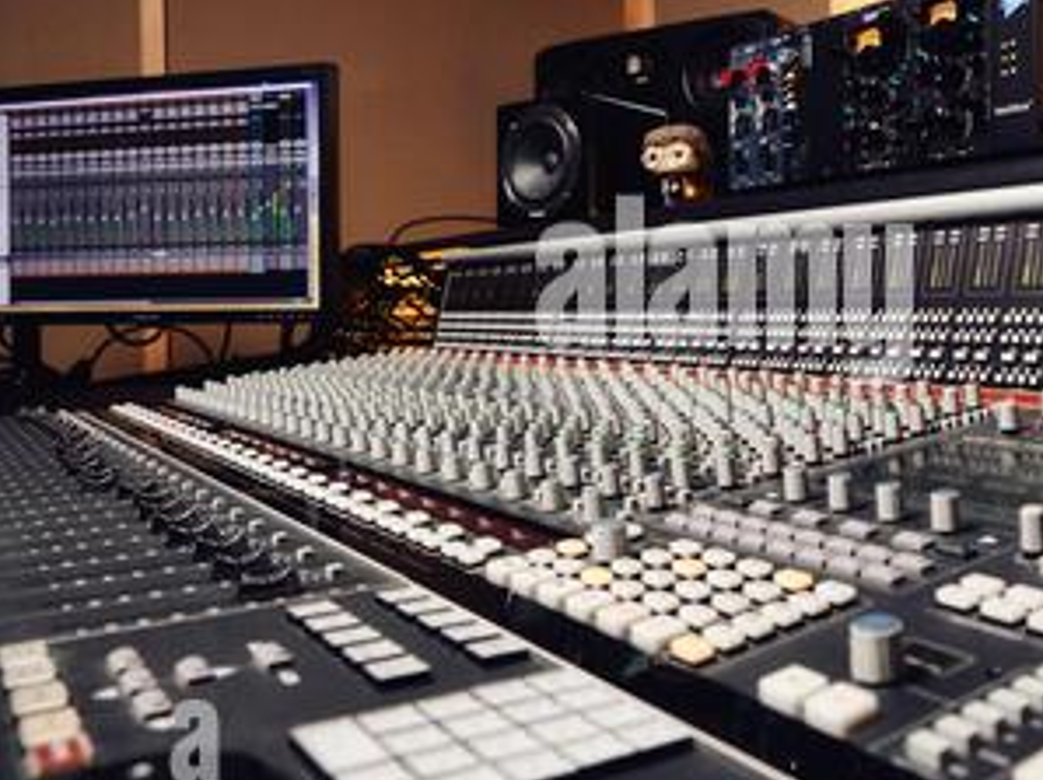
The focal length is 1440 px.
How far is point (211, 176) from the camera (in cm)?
176.9
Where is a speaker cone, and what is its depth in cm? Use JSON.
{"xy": [540, 159], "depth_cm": 172.0}
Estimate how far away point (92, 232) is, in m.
1.804
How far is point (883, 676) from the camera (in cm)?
62.8
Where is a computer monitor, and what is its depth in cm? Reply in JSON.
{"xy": [162, 197], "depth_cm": 178.6}
